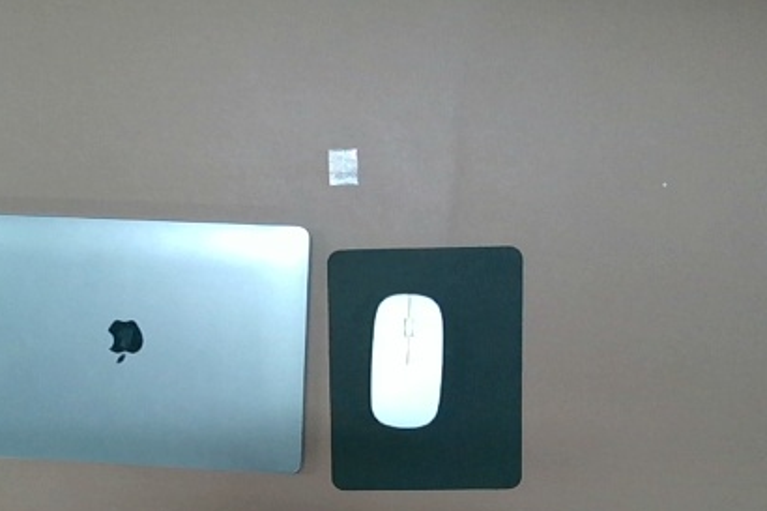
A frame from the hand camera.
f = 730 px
The length of the mouse is what? Give it in meters. Format: JSON Answer: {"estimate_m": 0.114}
Does the mouse surpass 0.026 m in width? Format: JSON Answer: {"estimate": true}
Along the viewing direction, how far away is the mouse? Give it in meters. Format: JSON Answer: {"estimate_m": 0.619}
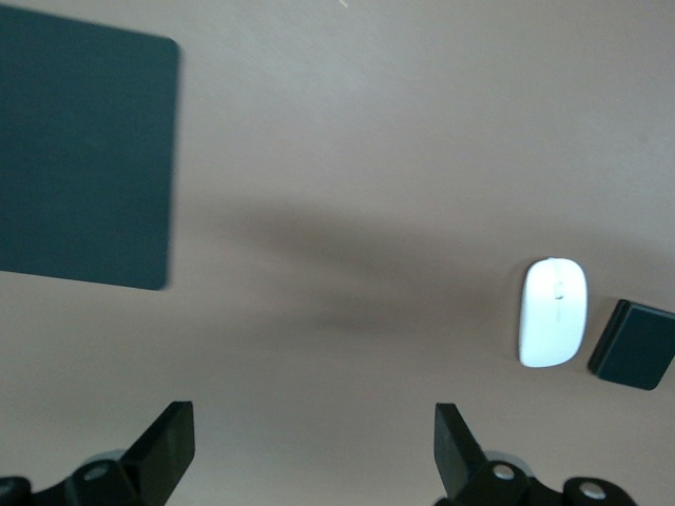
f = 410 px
Along the viewing direction, how far away is the mouse? Give it in meters. Format: JSON Answer: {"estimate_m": 0.375}
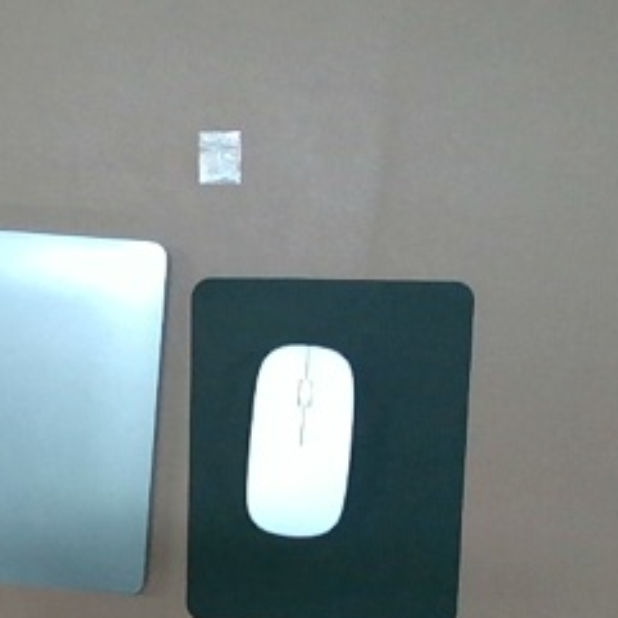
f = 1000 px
Along the viewing direction, how far away is the small pale scrap? Give it in meters. Format: JSON Answer: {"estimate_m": 0.575}
